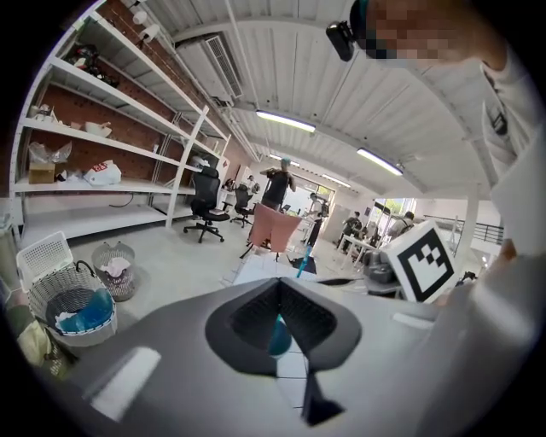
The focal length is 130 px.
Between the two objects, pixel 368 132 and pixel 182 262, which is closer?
pixel 182 262

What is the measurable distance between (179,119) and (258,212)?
2184 millimetres

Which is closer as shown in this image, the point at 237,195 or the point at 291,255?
the point at 291,255

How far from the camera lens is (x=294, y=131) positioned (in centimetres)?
298.5

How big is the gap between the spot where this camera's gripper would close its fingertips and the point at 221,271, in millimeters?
1492

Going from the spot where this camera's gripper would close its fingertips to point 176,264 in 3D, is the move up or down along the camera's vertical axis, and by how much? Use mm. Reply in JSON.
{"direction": "down", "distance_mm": 433}

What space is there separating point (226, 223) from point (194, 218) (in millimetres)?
787

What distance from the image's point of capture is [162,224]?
162.9cm

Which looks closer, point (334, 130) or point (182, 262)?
point (182, 262)

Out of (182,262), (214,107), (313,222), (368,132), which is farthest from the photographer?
(313,222)

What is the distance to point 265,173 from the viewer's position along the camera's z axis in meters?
2.375

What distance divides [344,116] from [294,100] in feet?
3.133

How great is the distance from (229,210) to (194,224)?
2.077 meters

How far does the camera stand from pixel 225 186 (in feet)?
12.088

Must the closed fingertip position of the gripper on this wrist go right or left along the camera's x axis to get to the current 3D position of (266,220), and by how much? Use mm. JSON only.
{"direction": "left", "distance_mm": 112}

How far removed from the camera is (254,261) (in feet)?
2.005

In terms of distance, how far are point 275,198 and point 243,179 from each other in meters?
2.915

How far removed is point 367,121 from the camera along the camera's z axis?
1.657 meters

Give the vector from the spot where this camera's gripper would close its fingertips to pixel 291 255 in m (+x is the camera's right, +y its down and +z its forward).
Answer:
(0.340, 0.759, 2.541)

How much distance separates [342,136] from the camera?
230.6cm

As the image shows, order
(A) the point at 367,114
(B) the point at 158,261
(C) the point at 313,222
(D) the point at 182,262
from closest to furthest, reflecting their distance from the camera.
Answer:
(B) the point at 158,261, (D) the point at 182,262, (A) the point at 367,114, (C) the point at 313,222

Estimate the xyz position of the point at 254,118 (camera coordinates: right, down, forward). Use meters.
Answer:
(-0.539, -2.644, 2.922)

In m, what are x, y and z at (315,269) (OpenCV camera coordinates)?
(0.670, 0.866, 2.007)

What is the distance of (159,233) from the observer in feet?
4.646

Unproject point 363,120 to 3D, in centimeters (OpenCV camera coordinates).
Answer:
(155.3, -170.6, 169.3)

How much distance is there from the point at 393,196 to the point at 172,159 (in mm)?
6207

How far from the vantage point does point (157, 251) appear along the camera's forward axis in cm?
110.4
